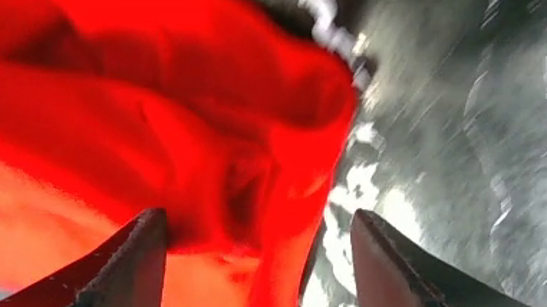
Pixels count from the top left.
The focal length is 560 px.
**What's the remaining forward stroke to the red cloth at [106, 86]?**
4.4 cm.

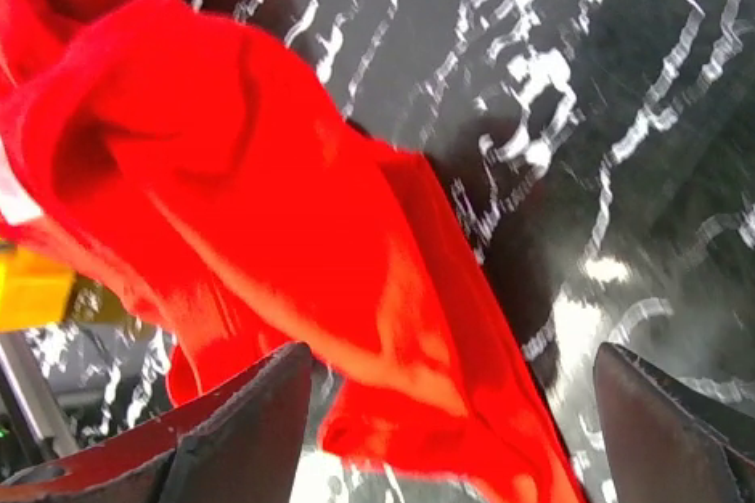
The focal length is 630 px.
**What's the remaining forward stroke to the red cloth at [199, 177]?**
6.5 cm.

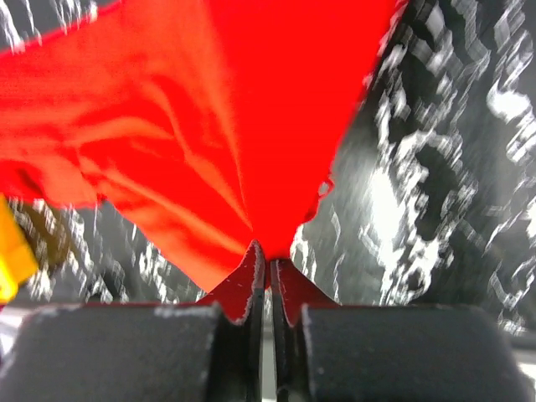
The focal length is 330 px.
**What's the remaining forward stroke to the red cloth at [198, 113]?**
20.6 cm.

